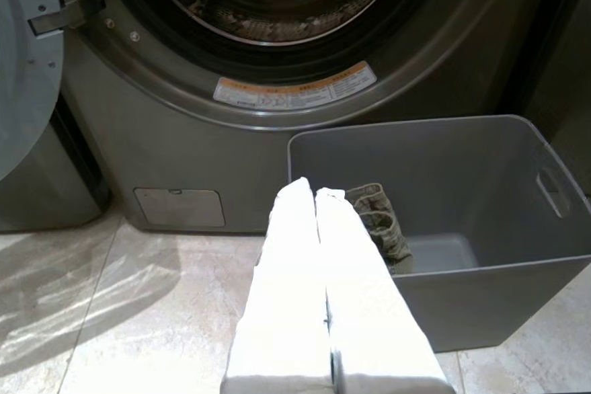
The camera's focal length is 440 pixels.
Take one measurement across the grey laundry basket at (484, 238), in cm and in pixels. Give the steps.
Physical size ≈ 33.7 cm
Endpoints: (388, 123), (541, 306)
Size in pixels = √((541 - 388)² + (306 - 123)²) = 239 px
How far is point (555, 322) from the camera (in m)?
0.768
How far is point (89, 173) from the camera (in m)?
0.863
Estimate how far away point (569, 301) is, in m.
0.789
